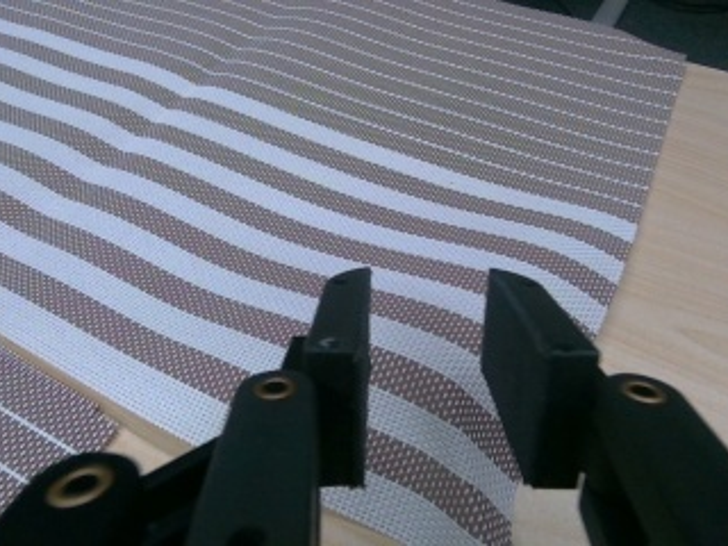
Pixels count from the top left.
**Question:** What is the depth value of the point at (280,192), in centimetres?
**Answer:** Looks like 22.2 centimetres.

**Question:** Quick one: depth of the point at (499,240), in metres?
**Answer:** Around 0.202 metres.

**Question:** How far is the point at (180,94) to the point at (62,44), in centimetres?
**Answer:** Approximately 9.6 centimetres.

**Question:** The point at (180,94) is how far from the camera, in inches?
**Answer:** 10.4 inches from the camera.

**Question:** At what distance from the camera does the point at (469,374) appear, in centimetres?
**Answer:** Approximately 17.0 centimetres.

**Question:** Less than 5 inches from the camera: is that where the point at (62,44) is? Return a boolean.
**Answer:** false

